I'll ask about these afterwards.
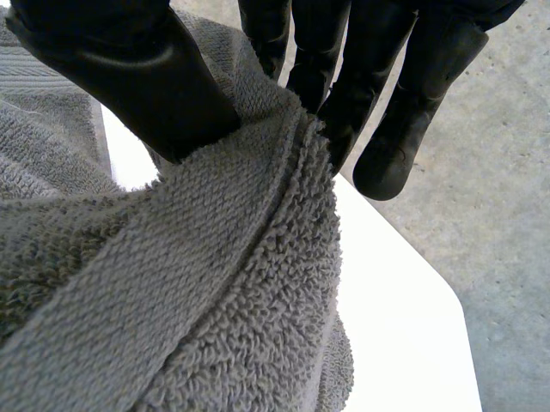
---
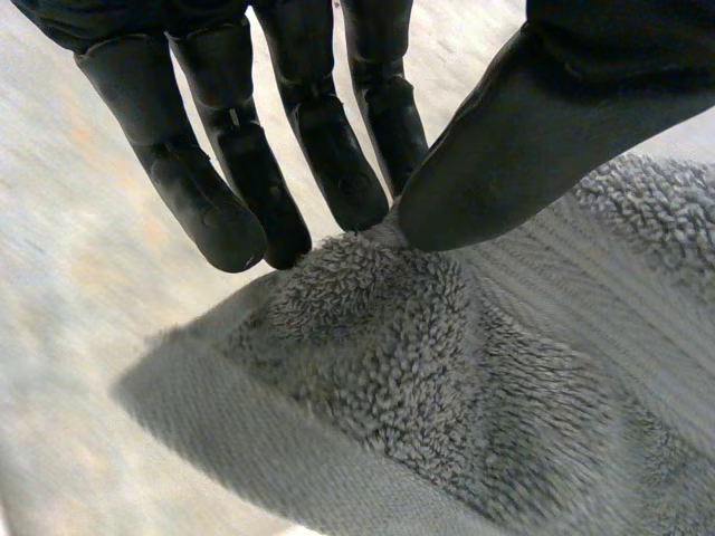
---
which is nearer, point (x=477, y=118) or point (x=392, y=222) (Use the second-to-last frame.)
Point (x=477, y=118).
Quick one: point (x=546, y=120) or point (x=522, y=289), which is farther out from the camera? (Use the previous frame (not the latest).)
Point (x=522, y=289).
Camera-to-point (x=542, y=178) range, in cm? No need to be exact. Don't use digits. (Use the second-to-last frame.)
Fifty-three centimetres.
